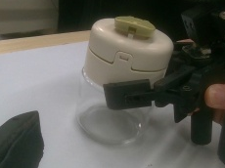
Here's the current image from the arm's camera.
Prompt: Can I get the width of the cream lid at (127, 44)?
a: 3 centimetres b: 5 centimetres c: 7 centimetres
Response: b

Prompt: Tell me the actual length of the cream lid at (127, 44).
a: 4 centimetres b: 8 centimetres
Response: b

